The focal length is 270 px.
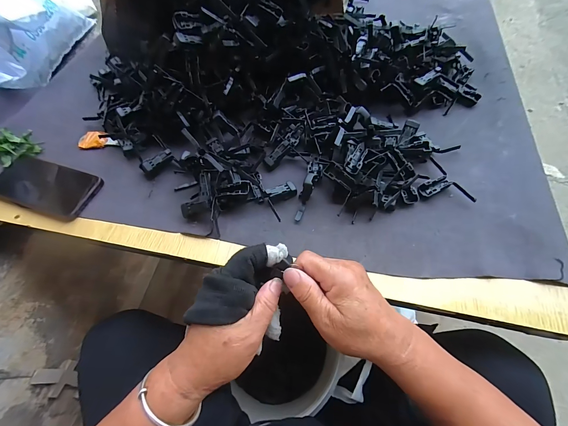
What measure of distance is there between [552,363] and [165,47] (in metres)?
1.100

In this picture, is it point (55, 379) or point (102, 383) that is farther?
point (55, 379)

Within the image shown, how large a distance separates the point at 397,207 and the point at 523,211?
0.155m

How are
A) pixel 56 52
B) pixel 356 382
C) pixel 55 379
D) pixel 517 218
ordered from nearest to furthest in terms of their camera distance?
pixel 517 218, pixel 356 382, pixel 55 379, pixel 56 52

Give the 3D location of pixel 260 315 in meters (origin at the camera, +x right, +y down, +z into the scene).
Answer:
(-0.020, 0.087, 0.228)

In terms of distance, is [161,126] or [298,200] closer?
[298,200]

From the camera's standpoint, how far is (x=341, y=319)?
0.732ft

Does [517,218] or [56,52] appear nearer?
[517,218]

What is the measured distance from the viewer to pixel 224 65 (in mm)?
412

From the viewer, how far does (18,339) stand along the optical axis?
499 mm

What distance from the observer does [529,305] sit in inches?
11.71

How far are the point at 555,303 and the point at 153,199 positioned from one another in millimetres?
518

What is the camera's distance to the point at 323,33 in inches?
17.49

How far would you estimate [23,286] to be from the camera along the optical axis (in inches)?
19.44

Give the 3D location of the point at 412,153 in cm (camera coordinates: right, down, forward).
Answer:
(19.1, -8.7, 40.2)

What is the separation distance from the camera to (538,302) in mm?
297

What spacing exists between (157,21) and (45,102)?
302mm

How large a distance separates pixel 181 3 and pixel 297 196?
13.12 inches

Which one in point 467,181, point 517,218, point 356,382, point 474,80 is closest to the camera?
point 517,218

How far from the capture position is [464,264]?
32.0 cm

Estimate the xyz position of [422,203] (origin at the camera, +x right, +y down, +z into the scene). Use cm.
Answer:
(19.0, -1.2, 37.1)

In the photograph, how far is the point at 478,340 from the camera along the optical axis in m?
0.355

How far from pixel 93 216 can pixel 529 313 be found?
56.3cm
